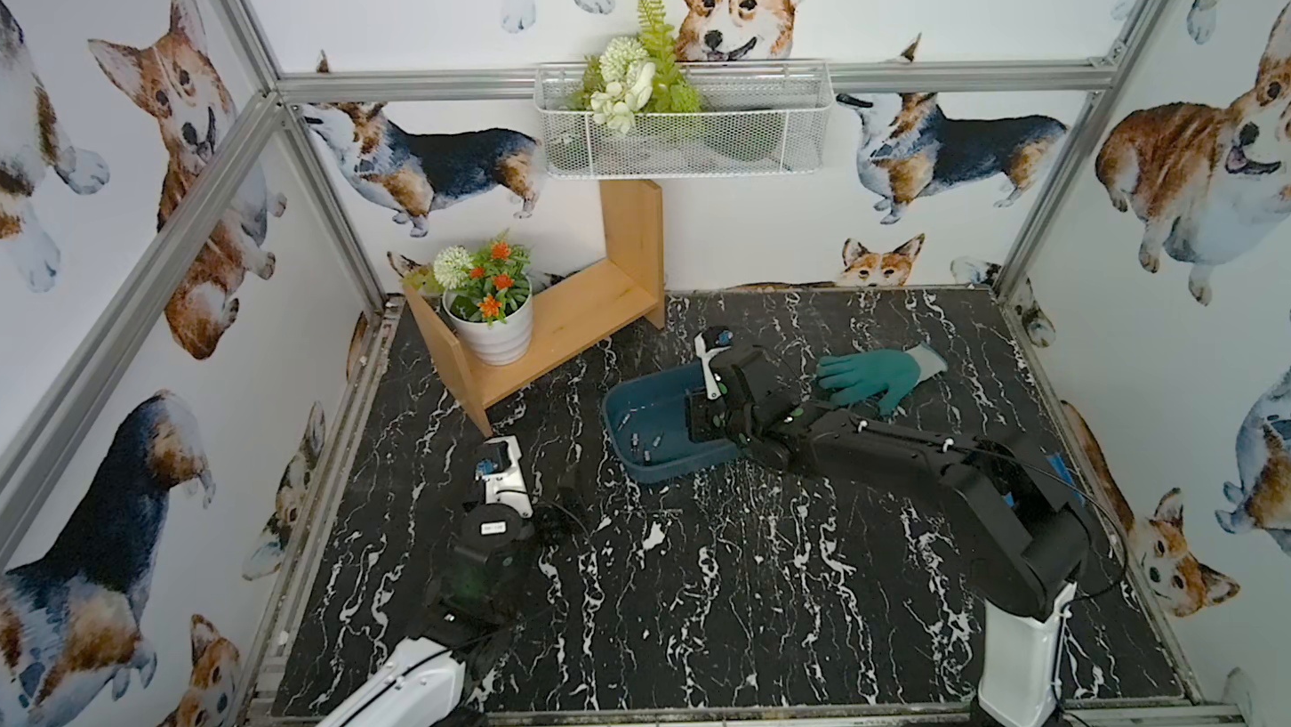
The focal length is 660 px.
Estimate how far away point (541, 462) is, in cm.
102.3
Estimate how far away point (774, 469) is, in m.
0.72
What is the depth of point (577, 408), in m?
1.08
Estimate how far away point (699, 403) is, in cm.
86.0
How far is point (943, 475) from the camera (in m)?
0.53
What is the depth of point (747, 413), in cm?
74.2
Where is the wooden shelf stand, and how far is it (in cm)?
(597, 299), 114.5 cm
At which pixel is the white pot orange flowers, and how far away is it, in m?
(488, 299), 0.944 m
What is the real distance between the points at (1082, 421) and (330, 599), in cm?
116.5
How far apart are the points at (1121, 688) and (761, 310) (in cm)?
74.0
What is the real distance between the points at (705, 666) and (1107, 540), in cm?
59.4
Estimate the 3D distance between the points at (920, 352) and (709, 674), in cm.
64.4
